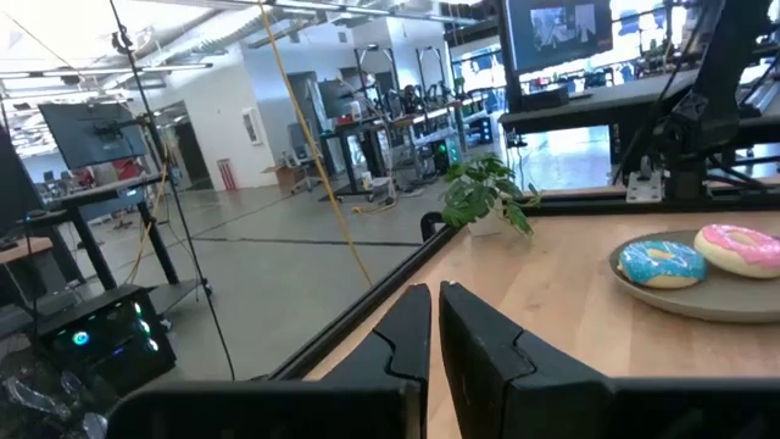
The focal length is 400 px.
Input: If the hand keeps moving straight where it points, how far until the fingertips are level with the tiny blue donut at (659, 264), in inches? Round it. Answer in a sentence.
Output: The axial distance from the jaws to the tiny blue donut at (659, 264) is 11 in.
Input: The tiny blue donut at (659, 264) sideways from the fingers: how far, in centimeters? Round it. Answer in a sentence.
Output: The left/right displacement of the tiny blue donut at (659, 264) relative to the tool tip is 28 cm to the right.
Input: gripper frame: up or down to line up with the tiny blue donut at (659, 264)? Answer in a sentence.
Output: In the end effector's frame, the vertical direction toward the tiny blue donut at (659, 264) is down.
